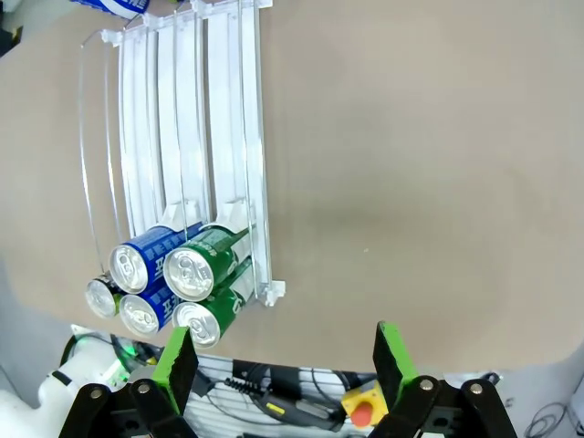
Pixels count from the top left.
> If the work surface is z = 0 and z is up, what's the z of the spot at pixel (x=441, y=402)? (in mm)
307 millimetres
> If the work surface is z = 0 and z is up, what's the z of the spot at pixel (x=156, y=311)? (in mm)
140 millimetres
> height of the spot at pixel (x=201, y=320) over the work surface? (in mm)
143 millimetres
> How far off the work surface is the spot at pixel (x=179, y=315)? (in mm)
142 millimetres
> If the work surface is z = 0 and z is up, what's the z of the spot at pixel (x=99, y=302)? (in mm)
125 millimetres
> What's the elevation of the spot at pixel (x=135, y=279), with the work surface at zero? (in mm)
143 millimetres
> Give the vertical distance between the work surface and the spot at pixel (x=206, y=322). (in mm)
143 millimetres
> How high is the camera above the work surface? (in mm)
380 millimetres
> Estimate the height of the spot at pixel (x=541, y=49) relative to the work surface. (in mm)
0 millimetres
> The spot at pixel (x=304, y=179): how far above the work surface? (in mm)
0 millimetres
